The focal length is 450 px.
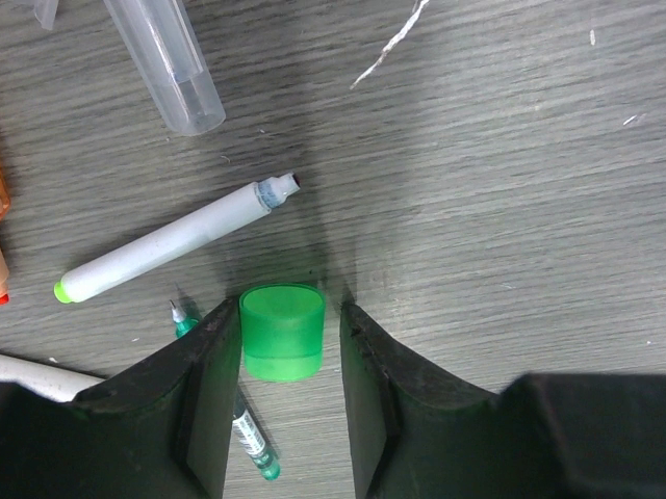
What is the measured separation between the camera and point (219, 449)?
0.323ft

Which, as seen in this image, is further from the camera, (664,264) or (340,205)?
(664,264)

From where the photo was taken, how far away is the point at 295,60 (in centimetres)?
9.8

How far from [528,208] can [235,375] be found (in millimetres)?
94

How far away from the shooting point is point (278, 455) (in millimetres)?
217

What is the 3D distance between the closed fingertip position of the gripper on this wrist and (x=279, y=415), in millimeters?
69

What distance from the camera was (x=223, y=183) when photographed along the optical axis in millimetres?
116

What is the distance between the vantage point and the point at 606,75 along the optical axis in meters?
0.105

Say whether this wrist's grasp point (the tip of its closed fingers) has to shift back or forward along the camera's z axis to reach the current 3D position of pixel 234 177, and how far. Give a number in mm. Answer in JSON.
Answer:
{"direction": "back", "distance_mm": 33}

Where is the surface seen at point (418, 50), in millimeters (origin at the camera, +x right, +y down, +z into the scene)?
(18, -43, 98)

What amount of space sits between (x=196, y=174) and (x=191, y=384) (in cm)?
5.8

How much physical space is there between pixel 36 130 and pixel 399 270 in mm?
105

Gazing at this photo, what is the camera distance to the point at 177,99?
0.306 feet

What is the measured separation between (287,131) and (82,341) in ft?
0.363

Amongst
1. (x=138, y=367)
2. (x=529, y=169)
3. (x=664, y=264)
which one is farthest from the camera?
(x=664, y=264)

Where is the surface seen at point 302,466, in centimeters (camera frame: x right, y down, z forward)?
(-1.6, 11.0, 22.6)

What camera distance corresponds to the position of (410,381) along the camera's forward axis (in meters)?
0.078

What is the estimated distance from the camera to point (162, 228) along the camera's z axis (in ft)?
0.391

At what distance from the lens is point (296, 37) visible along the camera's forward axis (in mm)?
94

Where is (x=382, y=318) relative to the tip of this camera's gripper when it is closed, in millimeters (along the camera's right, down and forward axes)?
(31, 5, 6)

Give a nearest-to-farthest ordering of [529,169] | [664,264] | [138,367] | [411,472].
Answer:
[411,472] → [138,367] → [529,169] → [664,264]

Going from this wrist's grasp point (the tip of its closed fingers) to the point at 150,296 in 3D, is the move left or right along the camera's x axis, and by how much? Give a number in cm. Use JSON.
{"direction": "left", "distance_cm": 4.5}

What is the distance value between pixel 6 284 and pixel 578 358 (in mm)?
198

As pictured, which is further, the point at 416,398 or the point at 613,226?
the point at 613,226

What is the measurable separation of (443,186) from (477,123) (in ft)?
0.060

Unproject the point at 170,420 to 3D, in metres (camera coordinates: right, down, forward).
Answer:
(-0.023, 0.024, 0.061)
